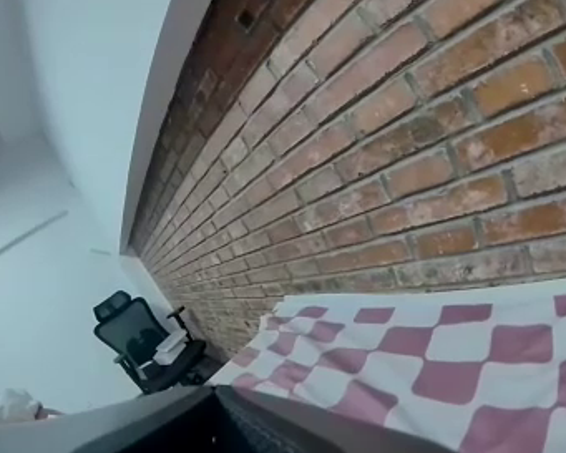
The distance between the lens and the surface at (43, 282) is one hundred sixty-six centimetres.
Of the surface at (322, 83) and the surface at (113, 145), the one in front from the camera's view is the surface at (322, 83).
The distance separating the surface at (322, 83) and the surface at (332, 85) is roughly two centimetres.
